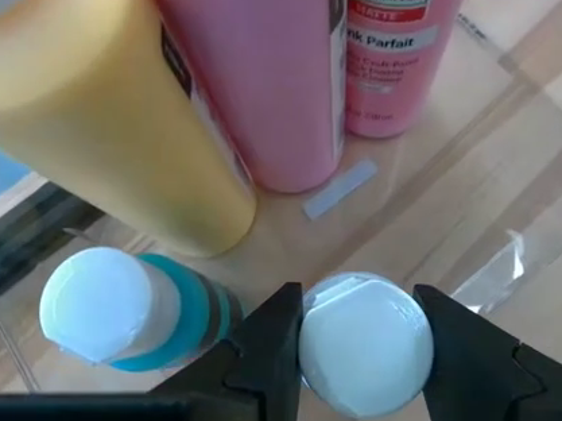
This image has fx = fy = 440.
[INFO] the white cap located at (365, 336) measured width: 2.6cm
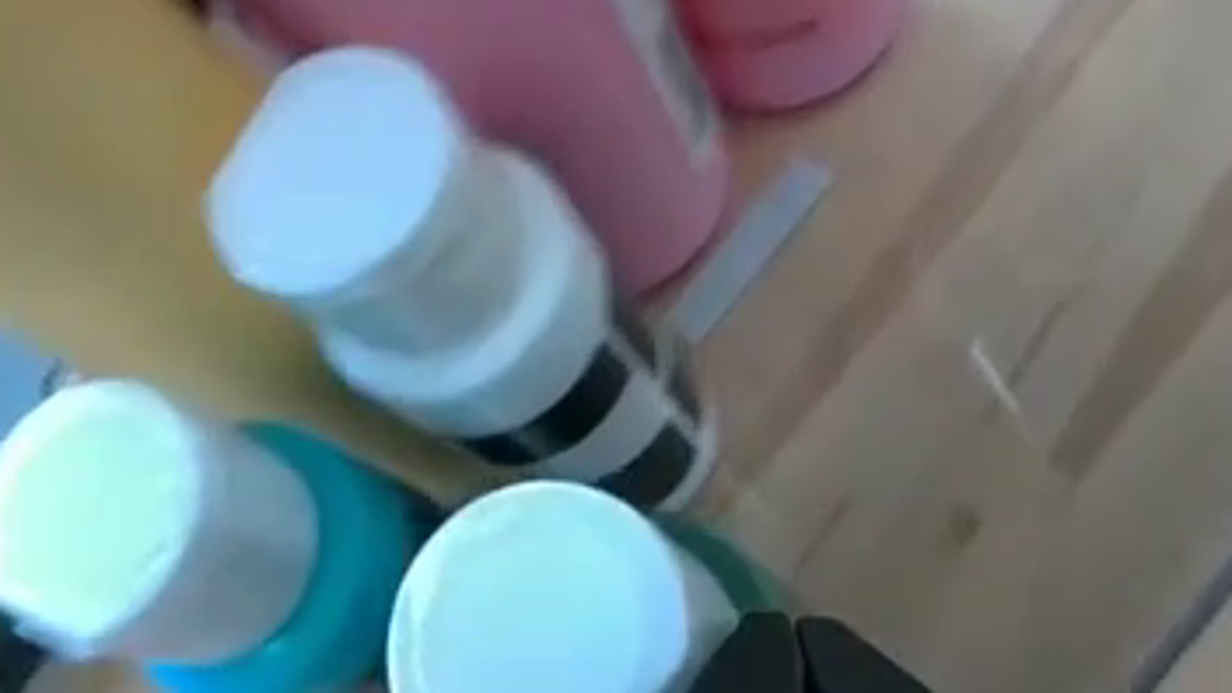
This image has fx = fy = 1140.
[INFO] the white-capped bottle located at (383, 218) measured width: 3.2cm
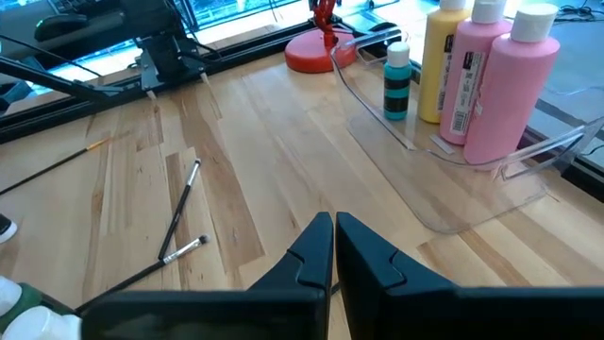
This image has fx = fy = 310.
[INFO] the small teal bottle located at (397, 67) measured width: 3.2cm
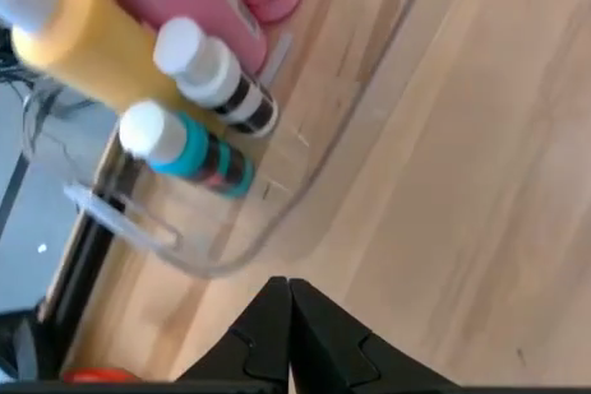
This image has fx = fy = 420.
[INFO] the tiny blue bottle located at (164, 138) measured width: 3.0cm
